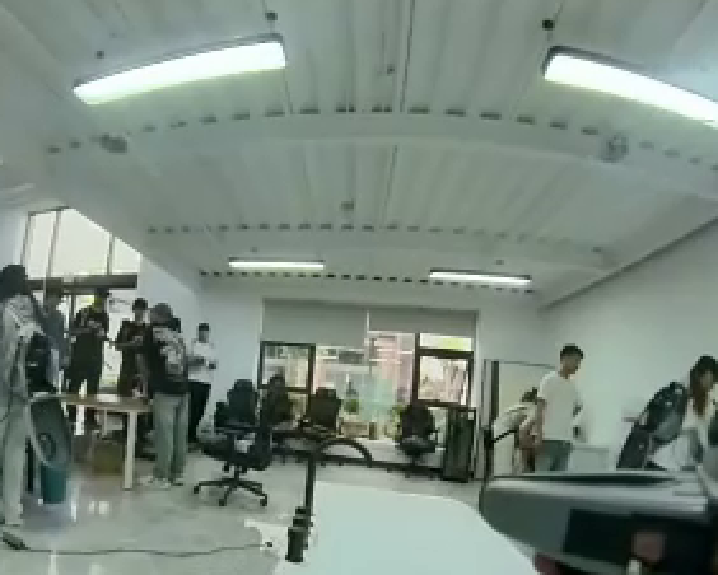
Q1. hey which is further back, the point at (500, 181) or the point at (82, 159)
A1. the point at (500, 181)

Q2. Is the gap between the camera and the point at (411, 535) smaller than 2 feet? (Y/N)
A2. N

Q3. checking depth order, the point at (260, 192) or the point at (334, 321) nearer the camera?
A3. the point at (260, 192)

Q4. distance from camera to the point at (401, 288)? No need to be exact. Say it as you would aloud.
A4. nineteen feet

